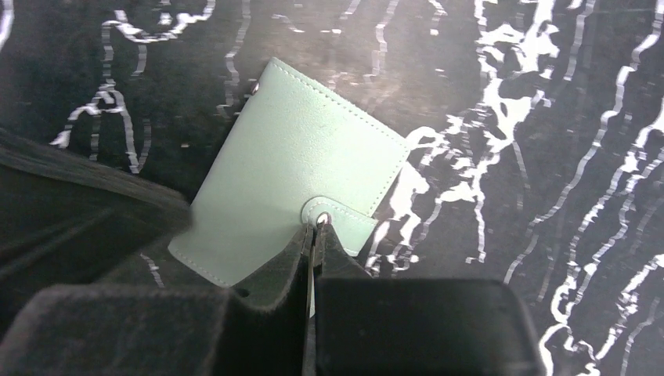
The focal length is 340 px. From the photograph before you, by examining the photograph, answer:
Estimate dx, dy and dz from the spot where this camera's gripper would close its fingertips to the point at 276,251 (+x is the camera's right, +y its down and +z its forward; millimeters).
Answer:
(-18, 10, 9)

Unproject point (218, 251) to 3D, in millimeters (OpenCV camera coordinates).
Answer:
(-53, 28, 159)

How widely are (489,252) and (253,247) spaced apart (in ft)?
0.456

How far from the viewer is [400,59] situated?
0.164 meters

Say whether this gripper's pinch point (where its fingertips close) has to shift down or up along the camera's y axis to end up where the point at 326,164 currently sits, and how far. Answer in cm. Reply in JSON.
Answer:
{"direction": "up", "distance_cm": 2.9}

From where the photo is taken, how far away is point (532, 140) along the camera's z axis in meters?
0.187

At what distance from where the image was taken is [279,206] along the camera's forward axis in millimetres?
154

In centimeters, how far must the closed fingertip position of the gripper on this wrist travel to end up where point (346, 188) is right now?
2.5

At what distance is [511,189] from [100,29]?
0.218 meters

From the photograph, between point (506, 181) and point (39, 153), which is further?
point (506, 181)

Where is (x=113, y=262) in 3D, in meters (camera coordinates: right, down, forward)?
(-0.082, 0.026, 0.126)

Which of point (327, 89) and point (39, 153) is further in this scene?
point (327, 89)

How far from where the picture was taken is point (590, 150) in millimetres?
194

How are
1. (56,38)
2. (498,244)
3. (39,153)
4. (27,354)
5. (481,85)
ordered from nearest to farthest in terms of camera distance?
1. (27,354)
2. (39,153)
3. (56,38)
4. (481,85)
5. (498,244)

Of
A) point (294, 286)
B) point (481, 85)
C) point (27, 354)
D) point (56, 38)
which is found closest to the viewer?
point (27, 354)

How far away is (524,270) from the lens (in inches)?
8.29

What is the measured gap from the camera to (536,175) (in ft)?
0.635

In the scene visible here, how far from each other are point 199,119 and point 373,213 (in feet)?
0.326

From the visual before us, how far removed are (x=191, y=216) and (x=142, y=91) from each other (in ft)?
0.198

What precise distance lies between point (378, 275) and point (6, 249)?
6.24 inches

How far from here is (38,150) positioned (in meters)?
0.108

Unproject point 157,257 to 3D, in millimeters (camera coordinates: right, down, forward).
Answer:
(-89, 33, 172)

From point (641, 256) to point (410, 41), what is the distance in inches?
8.32

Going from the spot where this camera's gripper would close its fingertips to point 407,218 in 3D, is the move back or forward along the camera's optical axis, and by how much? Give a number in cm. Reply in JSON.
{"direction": "forward", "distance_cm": 3.9}

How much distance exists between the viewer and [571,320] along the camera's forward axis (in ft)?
0.749

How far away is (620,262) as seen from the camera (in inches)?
8.70
